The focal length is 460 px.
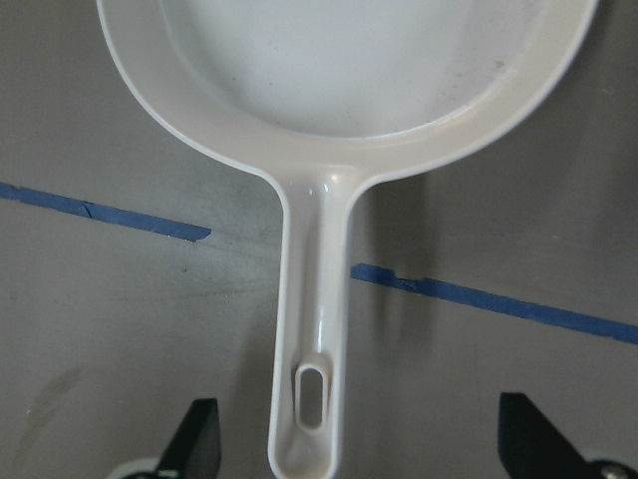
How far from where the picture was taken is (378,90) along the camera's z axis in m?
0.208

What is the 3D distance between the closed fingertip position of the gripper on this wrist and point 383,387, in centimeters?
8.9

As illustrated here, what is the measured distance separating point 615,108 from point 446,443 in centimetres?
18.1

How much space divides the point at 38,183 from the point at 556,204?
10.34 inches

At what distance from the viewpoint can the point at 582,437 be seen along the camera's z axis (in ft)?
0.760

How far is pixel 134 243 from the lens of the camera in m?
0.249

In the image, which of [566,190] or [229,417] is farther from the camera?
[229,417]

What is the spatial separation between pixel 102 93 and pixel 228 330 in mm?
138

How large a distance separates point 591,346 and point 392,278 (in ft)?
0.326

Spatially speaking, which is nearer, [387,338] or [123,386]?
[387,338]

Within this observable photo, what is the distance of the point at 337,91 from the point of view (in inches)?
8.30

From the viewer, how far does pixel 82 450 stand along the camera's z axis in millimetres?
290

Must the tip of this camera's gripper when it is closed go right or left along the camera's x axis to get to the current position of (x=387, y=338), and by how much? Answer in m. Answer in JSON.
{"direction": "right", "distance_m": 0.022}

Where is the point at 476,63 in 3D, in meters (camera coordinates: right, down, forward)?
(0.066, -0.075, 0.199)

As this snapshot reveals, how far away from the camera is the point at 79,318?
0.875 ft

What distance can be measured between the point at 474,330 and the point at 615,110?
0.380 feet

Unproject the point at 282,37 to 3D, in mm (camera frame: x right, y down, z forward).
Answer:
(-17, -91, 209)

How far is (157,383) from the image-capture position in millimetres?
268

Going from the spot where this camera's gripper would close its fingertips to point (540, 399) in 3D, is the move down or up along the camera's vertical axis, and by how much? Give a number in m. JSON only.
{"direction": "down", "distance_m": 0.022}

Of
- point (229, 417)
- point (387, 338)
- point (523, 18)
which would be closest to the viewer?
point (523, 18)

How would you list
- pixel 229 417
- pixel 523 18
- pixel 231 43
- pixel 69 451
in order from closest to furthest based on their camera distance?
pixel 523 18, pixel 231 43, pixel 229 417, pixel 69 451

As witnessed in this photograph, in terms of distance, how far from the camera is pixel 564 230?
0.689ft

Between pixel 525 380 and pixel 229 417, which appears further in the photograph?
pixel 229 417

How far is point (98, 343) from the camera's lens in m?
0.269

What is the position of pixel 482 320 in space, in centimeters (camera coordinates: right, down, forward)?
(7.9, 4.0, 22.6)

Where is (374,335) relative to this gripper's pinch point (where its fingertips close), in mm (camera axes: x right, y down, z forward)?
(16, -8, 78)

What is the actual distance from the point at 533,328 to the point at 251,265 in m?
0.143
